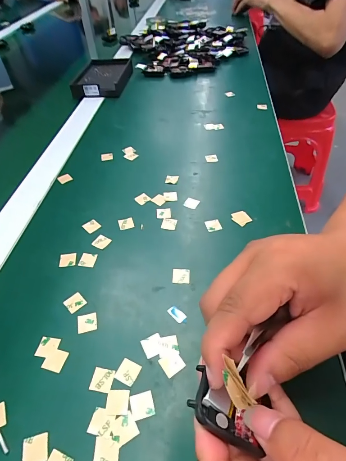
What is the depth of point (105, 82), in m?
0.571
